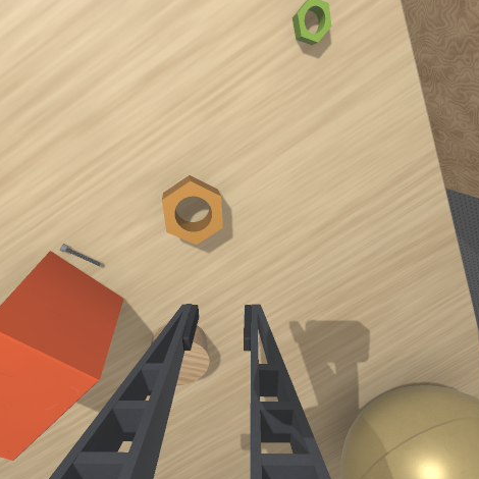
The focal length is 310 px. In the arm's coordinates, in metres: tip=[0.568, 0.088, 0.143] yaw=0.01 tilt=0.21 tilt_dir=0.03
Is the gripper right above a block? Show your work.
Block: pixel (36, 357)
Spot straight below the gripper: (202, 216)
Offset right in the image ≈ -0.077 m
Offset up in the image ≈ -0.033 m
Image right, in the arm's axes = (cos(yaw), sin(yaw)) = (cos(0.01), sin(0.01)) = (1.000, 0.010)
Image up, in the arm's axes = (-sin(yaw), cos(yaw)) = (-0.010, 1.000)
Move = offset right × image right + offset up × image up = -0.077 × (1.000, 0.010) + (-0.033) × (-0.010, 1.000) = (-0.077, -0.034) m
New position = tip + move = (0.568, 0.088) + (-0.077, -0.034) = (0.491, 0.054) m
Length of the move = √((-0.077)² + (-0.034)²) = 0.084 m
Lined up (within 0.02 m)? 0.084 ≥ 0.02, so no
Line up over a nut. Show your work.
Nut: pixel (188, 227)
Spot straight below the gripper: (202, 216)
Offset right in the image ≈ -0.010 m
Offset up in the image ≈ -0.003 m
Image right, in the arm's axes = (cos(yaw), sin(yaw)) = (cos(0.01), sin(0.01)) = (1.000, 0.010)
Image up, in the arm's axes = (-sin(yaw), cos(yaw)) = (-0.010, 1.000)
Move = offset right × image right + offset up × image up = -0.010 × (1.000, 0.010) + (-0.003) × (-0.010, 1.000) = (-0.010, -0.003) m
New position = tip + move = (0.568, 0.088) + (-0.010, -0.003) = (0.558, 0.085) m
Length of the move = √((-0.010)² + (-0.003)²) = 0.010 m
Lined up before the move (within 0.02 m)? 0.010 < 0.02, so yes
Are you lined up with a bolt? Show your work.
Bolt: pixel (84, 257)
Spot straight below the gripper: (202, 216)
Offset right in the image ≈ -0.073 m
Offset up in the image ≈ -0.019 m
Image right, in the arm's axes = (cos(yaw), sin(yaw)) = (cos(0.01), sin(0.01)) = (1.000, 0.010)
Image up, in the arm's axes = (-sin(yaw), cos(yaw)) = (-0.010, 1.000)
Move = offset right × image right + offset up × image up = -0.073 × (1.000, 0.010) + (-0.019) × (-0.010, 1.000) = (-0.073, -0.020) m
New position = tip + move = (0.568, 0.088) + (-0.073, -0.020) = (0.495, 0.068) m
Length of the move = √((-0.073)² + (-0.020)²) = 0.076 m
Lined up (within 0.02 m)? 0.076 ≥ 0.02, so no
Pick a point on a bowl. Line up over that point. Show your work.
Bowl: pixel (424, 460)
Spot straight below the gripper: (202, 216)
Offset right in the image ≈ 0.220 m
Offset up in the image ≈ -0.285 m
Image right, in the arm's axes = (cos(yaw), sin(yaw)) = (cos(0.01), sin(0.01)) = (1.000, 0.010)
Image up, in the arm's axes = (-sin(yaw), cos(yaw)) = (-0.010, 1.000)
Move = offset right × image right + offset up × image up = 0.220 × (1.000, 0.010) + (-0.285) × (-0.010, 1.000) = (0.223, -0.283) m
New position = tip + move = (0.568, 0.088) + (0.223, -0.283) = (0.791, -0.195) m
Length of the move = √(0.223² + (-0.283)²) = 0.360 m
Lined up before the move (within 0.02 m)? 0.360 ≥ 0.02, so no
